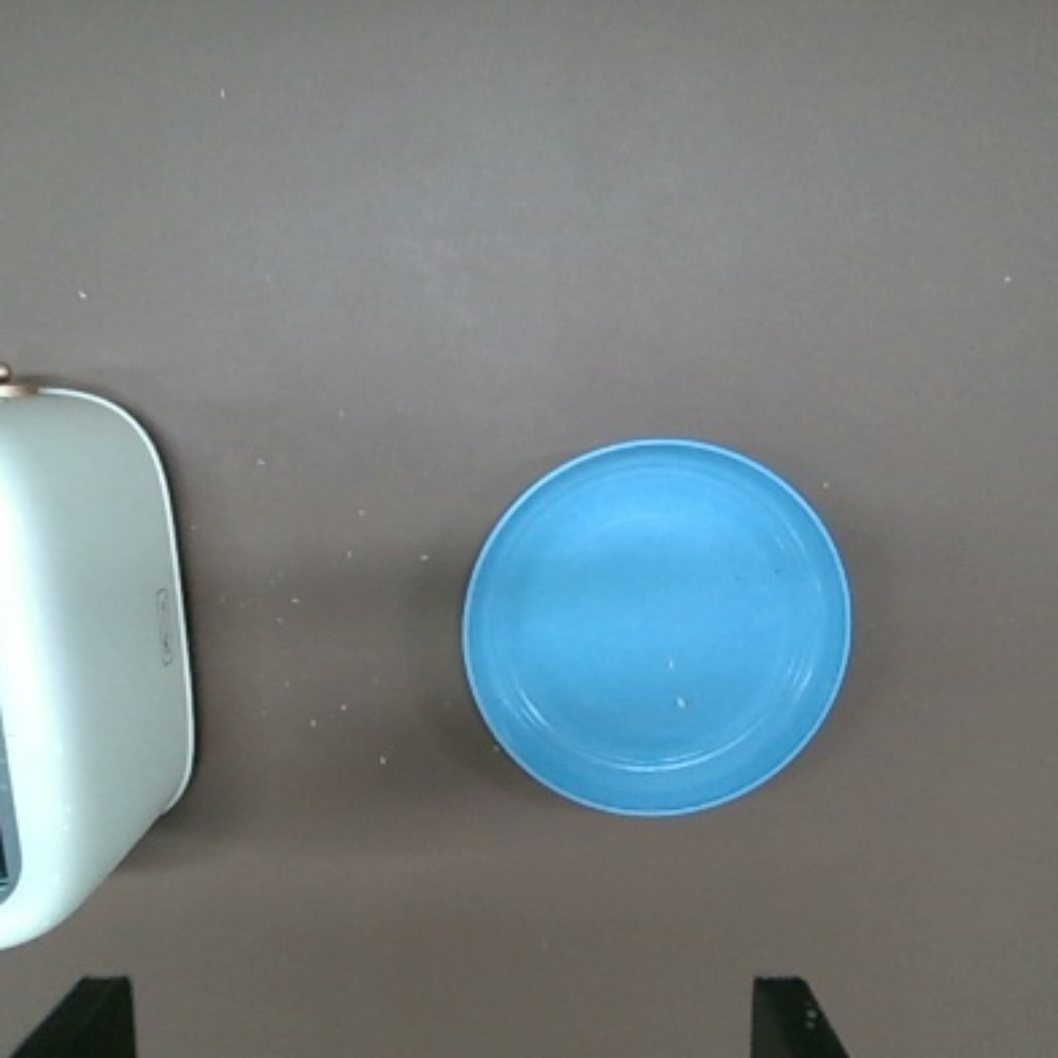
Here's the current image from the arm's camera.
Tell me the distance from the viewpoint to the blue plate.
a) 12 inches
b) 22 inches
b) 22 inches

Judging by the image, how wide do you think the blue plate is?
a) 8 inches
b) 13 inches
a) 8 inches

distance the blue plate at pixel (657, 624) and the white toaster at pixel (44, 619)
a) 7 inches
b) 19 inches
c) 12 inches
c) 12 inches

